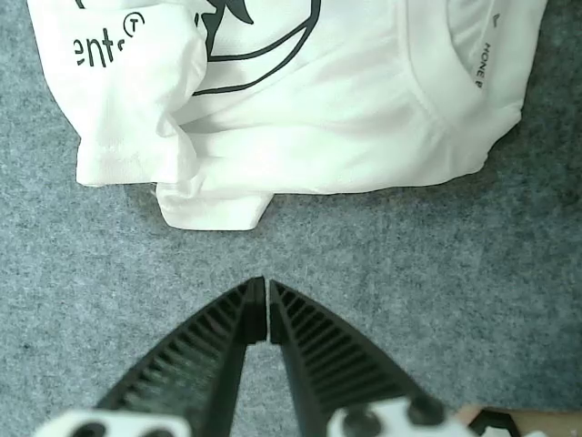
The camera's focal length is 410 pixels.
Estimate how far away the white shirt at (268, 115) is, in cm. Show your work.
Real span ≈ 23.3 cm
Edge pixels: (65, 115), (520, 115)
Apparent span = 520 - 65 = 455 px
Depth = focal length * real span / apparent span = 410 * 23.3 / 455 = 21.0 cm
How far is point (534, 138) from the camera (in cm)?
18.6
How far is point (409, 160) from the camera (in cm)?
18.2
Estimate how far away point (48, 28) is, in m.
0.220
